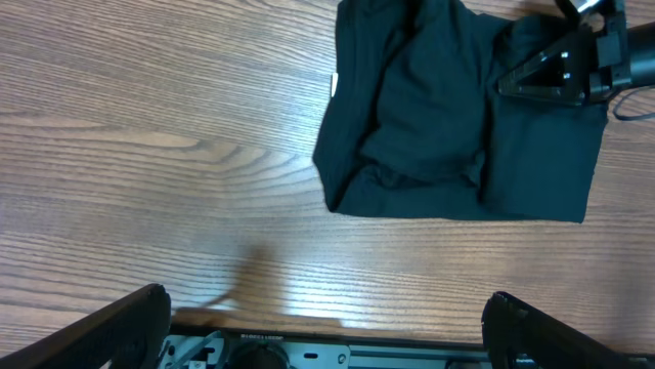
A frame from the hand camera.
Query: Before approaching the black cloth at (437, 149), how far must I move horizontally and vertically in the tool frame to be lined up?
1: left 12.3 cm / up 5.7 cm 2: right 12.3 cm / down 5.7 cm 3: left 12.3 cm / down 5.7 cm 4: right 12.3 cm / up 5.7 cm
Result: 2
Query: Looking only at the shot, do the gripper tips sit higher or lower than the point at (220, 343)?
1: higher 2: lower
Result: 1
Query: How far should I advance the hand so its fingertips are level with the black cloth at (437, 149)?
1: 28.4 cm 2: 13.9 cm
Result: 1
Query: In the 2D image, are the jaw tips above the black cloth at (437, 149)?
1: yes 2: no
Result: 2
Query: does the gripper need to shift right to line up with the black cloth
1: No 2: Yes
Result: 2
